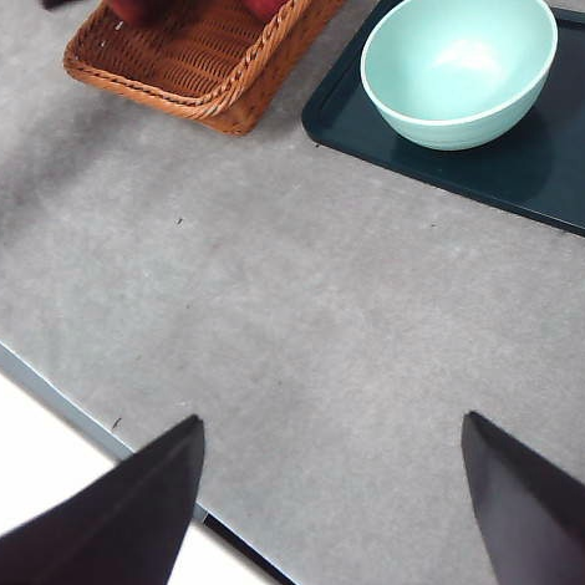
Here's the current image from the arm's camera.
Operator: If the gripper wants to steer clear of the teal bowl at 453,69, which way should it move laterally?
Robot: Left
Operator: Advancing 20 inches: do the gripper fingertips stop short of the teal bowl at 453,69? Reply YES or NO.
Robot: NO
